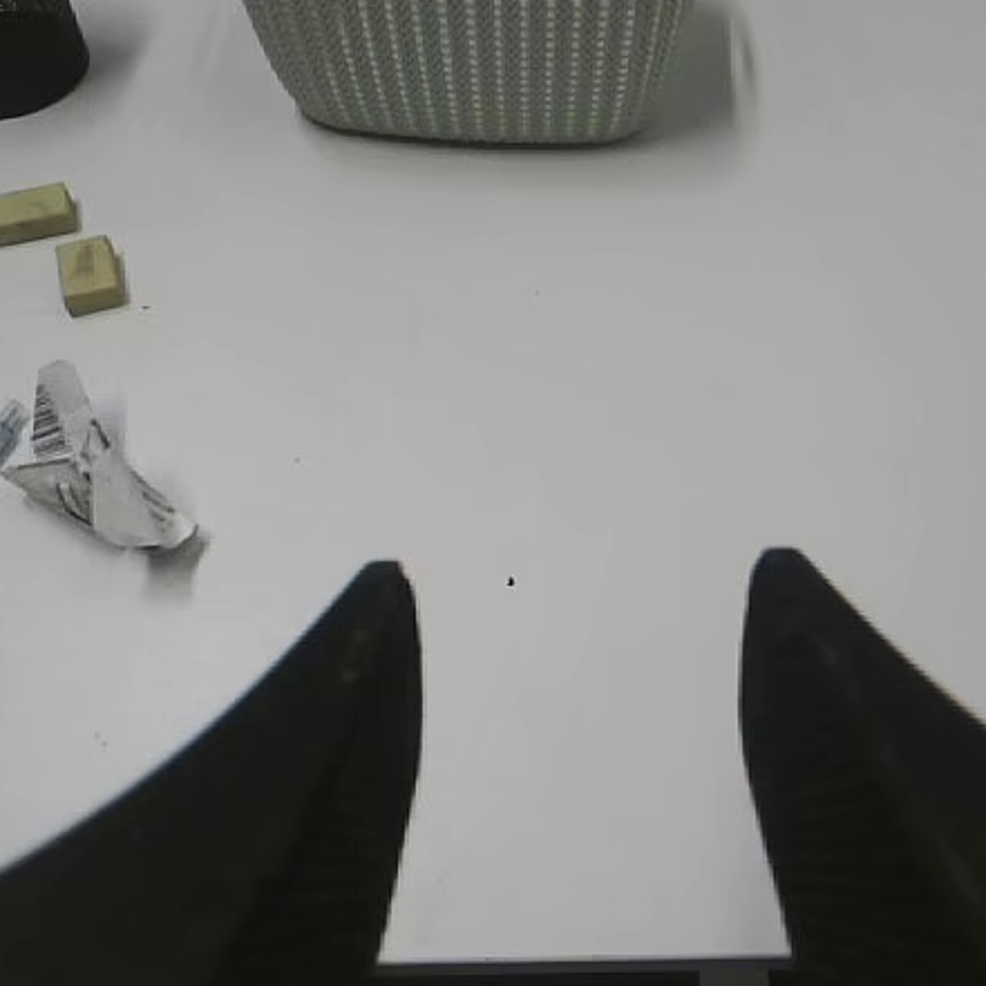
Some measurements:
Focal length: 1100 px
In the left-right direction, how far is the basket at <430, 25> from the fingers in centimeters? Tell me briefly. Just about 5.7 centimeters left.
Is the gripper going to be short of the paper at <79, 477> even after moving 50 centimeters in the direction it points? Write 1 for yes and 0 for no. 0
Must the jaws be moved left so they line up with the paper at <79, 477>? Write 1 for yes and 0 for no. 1
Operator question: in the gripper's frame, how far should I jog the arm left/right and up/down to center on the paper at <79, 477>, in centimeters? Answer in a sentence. It's 16.8 centimeters left and 10.4 centimeters down in the gripper's frame.
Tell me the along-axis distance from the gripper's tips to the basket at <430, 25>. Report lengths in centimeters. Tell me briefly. 37.7 centimeters along the approach axis.
